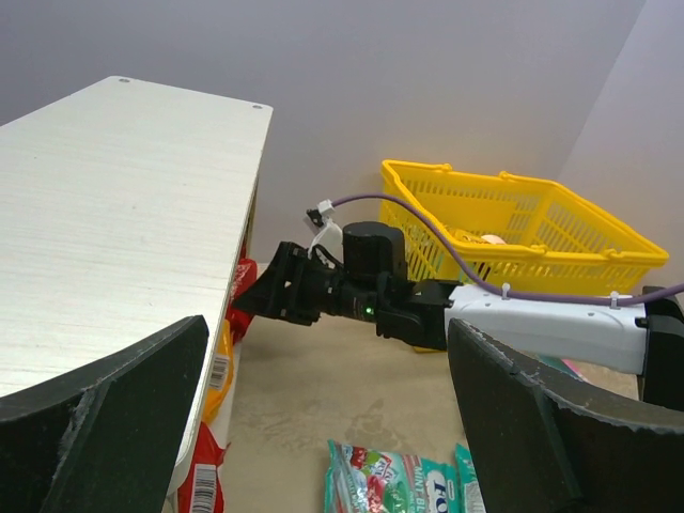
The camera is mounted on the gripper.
Is pixel [340, 56] or pixel [138, 34] the nearer one?

In the depth comparison of pixel [340, 56] and pixel [138, 34], the closer one is pixel [138, 34].

Is pixel [166, 452] or pixel [555, 260] the nearer one?

In the depth comparison of pixel [166, 452] and pixel [555, 260], the closer one is pixel [166, 452].

Is pixel [503, 394] or pixel [371, 363] the nearer one?

In the depth comparison of pixel [503, 394] and pixel [371, 363], the closer one is pixel [503, 394].

What is the depth value of pixel [417, 198] in centimeters?

The range from the camera to pixel [417, 198] is 85.8 cm.

How far is it from pixel [138, 34] over to pixel [166, 452] in centimeters?

The 3D distance between pixel [138, 34] and pixel [166, 452] comes to 64.2 cm.

